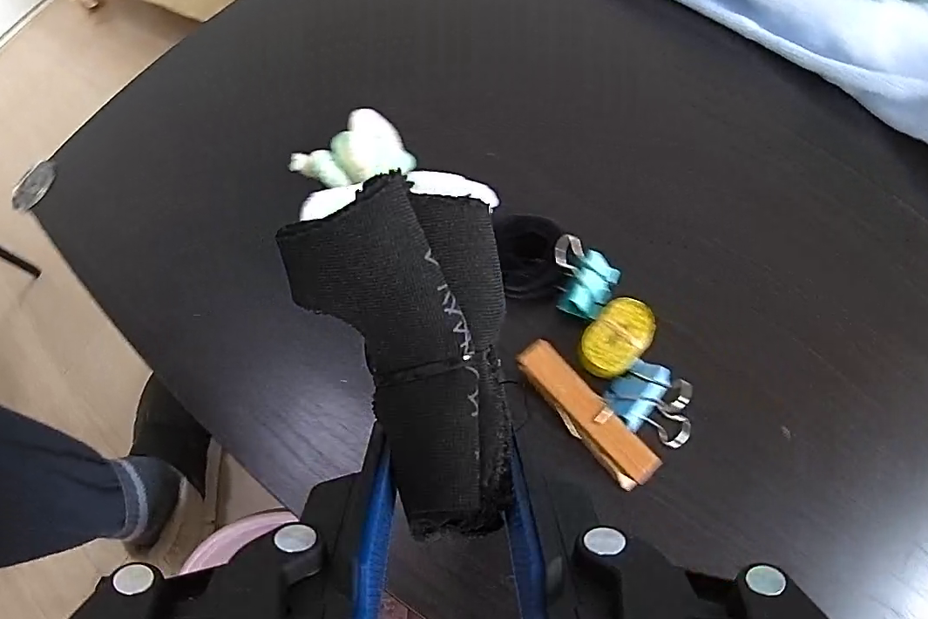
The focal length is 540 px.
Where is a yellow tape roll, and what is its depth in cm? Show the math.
Location: (619, 336)
Endpoints: (595, 320), (639, 357)
Size in pixels = √((639 − 595)² + (357 − 320)²) = 57 px
Real size ≈ 2.1 cm
Depth = focal length × real size / size in pixels = 540 × 2.1 / 57 = 19.9 cm
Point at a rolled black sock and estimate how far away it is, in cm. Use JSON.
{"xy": [436, 344], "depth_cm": 9.9}
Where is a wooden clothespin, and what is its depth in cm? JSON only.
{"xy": [589, 410], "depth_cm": 17.8}
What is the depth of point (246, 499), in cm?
55.9
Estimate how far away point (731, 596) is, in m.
0.07
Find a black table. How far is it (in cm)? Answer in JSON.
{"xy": [750, 161], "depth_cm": 23.7}
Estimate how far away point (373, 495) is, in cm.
9.2
